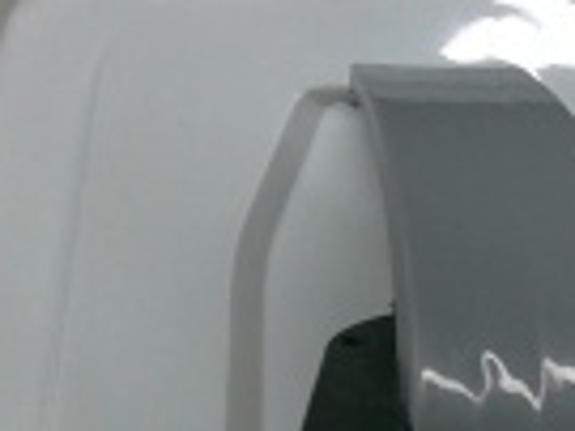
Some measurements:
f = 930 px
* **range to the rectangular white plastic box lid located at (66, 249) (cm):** 17.1
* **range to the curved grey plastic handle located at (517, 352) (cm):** 8.1
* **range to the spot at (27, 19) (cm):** 19.6
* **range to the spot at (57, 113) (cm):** 18.5
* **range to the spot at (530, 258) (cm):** 8.7
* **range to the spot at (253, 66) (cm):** 18.2
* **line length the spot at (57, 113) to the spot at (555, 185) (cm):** 11.6
